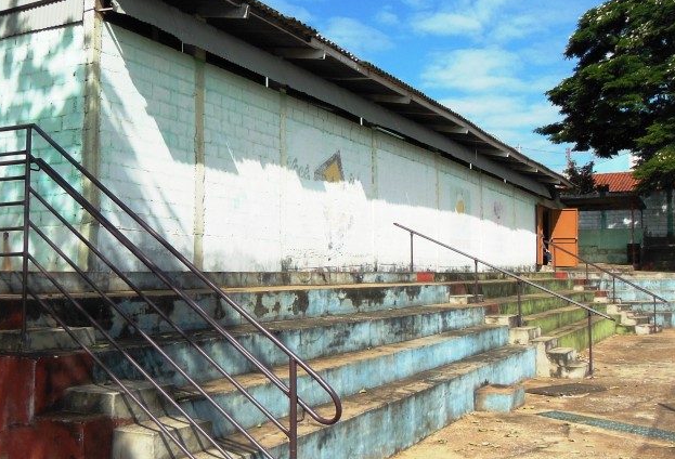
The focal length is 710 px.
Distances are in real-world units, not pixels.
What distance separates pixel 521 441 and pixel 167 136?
4.65 m

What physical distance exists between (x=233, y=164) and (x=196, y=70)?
118 cm

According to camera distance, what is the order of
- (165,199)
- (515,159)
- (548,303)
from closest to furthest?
(165,199) < (548,303) < (515,159)

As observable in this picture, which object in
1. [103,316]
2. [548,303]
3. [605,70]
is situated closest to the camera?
[103,316]

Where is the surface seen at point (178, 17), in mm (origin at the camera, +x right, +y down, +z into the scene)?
(-1684, -2225, 7452)

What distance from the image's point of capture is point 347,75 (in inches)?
419

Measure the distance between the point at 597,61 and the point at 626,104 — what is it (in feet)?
10.4

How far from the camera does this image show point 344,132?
11.2 m

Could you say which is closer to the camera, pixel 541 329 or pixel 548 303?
pixel 541 329

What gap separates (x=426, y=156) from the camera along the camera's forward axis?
14.4 m

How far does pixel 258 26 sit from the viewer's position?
845 centimetres

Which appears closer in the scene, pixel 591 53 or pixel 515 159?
pixel 515 159

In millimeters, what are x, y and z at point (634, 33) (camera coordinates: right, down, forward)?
(10672, -7082, 27048)

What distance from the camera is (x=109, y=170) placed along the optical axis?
6616 millimetres

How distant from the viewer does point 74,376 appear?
3.90 meters

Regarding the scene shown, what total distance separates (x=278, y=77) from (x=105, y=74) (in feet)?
9.59

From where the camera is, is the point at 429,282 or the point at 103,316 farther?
the point at 429,282

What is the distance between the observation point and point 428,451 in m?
6.19

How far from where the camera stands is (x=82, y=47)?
666 centimetres

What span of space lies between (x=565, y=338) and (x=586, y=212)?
20817 mm

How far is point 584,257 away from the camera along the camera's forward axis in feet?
99.4

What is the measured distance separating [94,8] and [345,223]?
17.7 feet

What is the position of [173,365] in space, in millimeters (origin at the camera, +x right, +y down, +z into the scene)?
(-862, 716, 3637)
